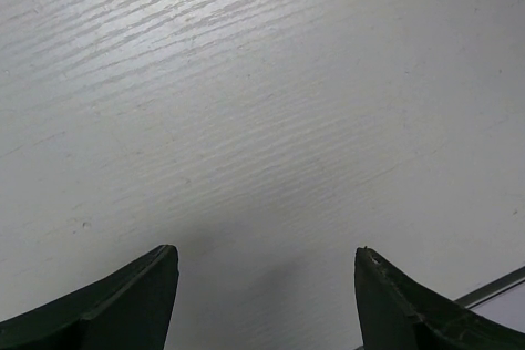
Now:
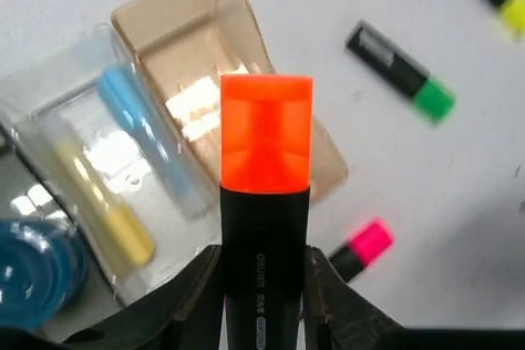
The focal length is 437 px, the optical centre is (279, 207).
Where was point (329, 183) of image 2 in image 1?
out of view
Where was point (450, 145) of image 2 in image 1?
out of view
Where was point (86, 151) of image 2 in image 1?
out of view
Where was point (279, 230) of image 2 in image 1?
moved
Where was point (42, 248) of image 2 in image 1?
out of view
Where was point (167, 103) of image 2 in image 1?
out of view
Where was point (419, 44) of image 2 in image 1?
out of view
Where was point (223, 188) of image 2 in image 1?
moved
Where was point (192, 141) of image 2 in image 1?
out of view
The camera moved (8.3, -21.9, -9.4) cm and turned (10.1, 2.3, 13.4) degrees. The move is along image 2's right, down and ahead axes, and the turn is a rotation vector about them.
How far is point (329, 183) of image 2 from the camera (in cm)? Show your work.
Match in image 1: out of view, so can't triangulate
Estimated depth: about 35.5 cm
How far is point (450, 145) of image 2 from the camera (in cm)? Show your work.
Match in image 1: out of view, so can't triangulate
Estimated depth: about 38.2 cm
